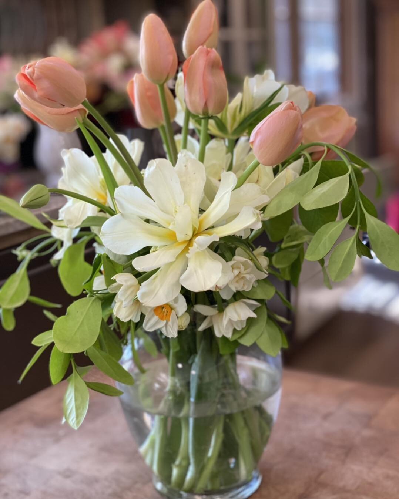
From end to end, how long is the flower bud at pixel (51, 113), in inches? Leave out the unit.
2.4
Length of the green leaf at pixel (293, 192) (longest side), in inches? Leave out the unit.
2.5
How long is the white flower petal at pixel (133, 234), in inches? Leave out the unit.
2.4
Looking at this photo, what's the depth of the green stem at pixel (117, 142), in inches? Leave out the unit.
34.4
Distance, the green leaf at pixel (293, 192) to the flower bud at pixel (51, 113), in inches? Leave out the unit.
8.5
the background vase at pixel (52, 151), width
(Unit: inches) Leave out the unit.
4.7
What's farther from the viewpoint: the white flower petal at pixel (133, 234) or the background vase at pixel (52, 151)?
background vase
